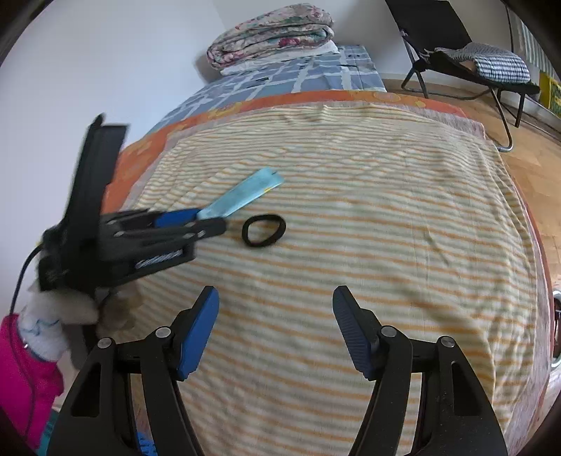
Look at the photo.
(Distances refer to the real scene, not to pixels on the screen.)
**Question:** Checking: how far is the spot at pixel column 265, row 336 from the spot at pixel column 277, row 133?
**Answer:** 0.272 m.

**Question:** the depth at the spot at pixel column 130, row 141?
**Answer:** 0.748 m.

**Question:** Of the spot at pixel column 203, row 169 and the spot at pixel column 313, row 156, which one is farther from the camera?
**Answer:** The spot at pixel column 203, row 169.

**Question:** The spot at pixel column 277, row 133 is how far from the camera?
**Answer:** 0.299 m.

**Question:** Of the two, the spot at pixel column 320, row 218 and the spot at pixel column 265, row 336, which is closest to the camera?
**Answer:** The spot at pixel column 265, row 336.

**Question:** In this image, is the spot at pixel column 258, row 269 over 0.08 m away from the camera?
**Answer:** Yes.

